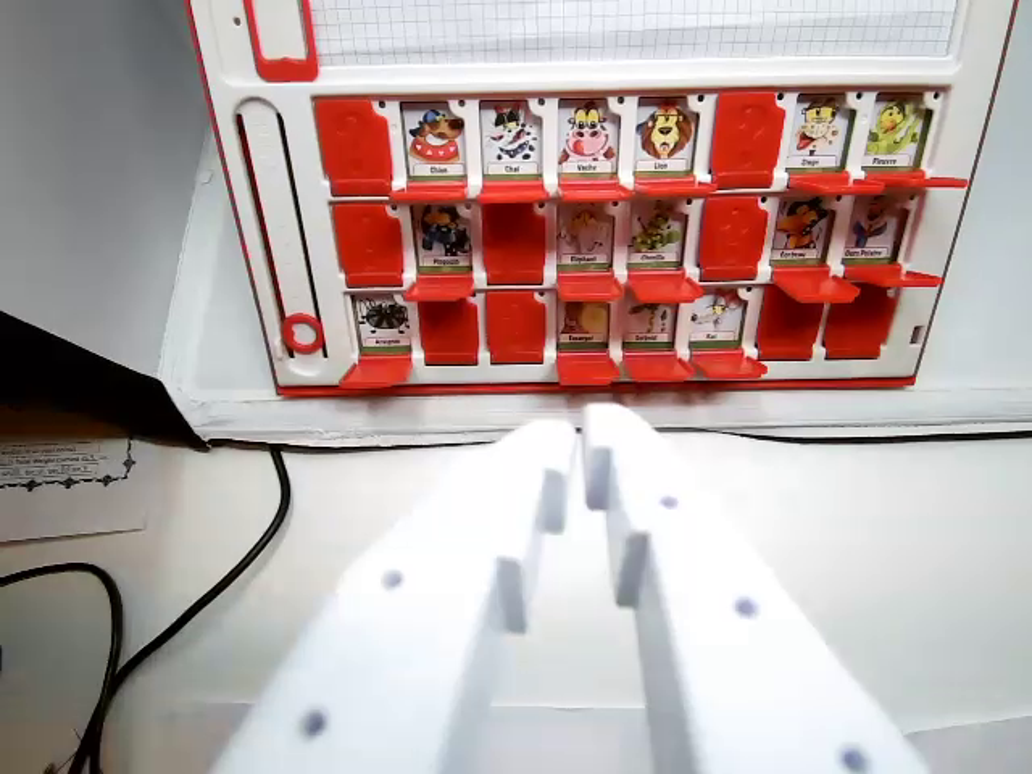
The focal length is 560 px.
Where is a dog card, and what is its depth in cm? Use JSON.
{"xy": [434, 142], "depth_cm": 23.4}
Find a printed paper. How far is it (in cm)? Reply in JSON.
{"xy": [65, 484], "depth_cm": 27.6}
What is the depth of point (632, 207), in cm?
24.5
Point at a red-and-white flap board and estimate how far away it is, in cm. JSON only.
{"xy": [307, 242], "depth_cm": 24.3}
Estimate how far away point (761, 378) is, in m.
0.273
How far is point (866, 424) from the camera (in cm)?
28.1
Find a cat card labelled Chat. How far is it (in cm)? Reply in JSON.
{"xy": [511, 142], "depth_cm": 23.3}
